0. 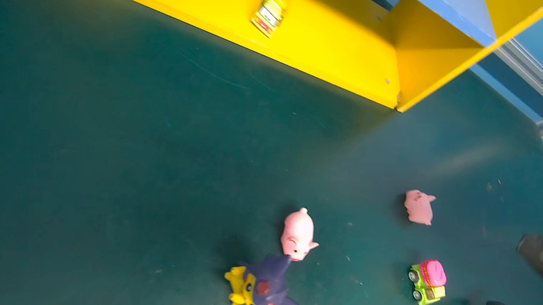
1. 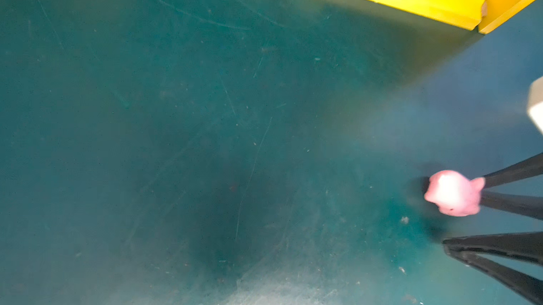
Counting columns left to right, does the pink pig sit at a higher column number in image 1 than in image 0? yes
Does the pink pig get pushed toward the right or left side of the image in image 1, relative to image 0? right
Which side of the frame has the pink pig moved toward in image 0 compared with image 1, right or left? left
